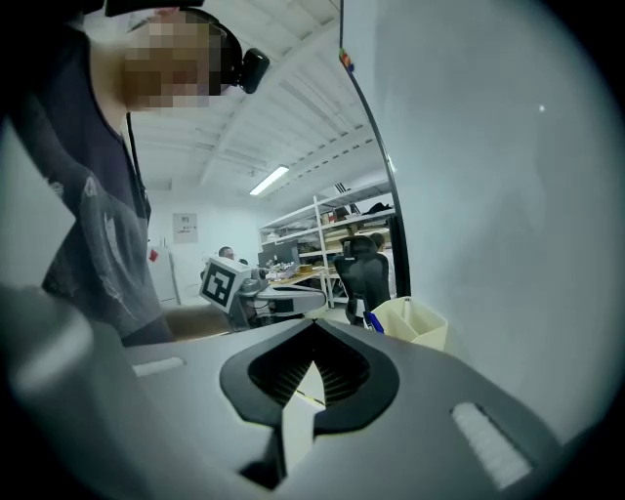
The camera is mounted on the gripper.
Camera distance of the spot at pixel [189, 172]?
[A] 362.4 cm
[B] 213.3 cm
[B] 213.3 cm

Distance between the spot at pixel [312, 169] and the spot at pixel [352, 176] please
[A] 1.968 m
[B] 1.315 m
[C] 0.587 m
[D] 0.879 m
[D] 0.879 m

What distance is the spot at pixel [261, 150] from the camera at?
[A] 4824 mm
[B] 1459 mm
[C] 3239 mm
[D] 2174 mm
[D] 2174 mm

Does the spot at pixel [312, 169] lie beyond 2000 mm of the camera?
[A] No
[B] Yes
[B] Yes

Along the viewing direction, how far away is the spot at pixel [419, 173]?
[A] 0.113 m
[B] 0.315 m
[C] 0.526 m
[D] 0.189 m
[D] 0.189 m

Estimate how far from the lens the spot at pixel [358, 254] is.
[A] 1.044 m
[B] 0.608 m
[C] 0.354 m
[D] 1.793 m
[A] 1.044 m

